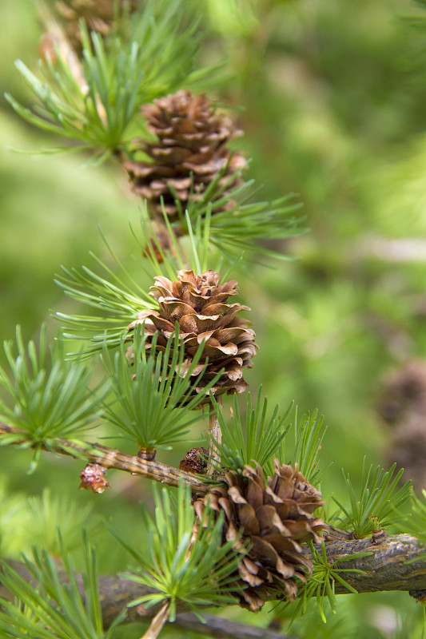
Can the hand, opened 0.01 metres, get around the brown pine cone at <268, 528>? Answer yes or no.
no
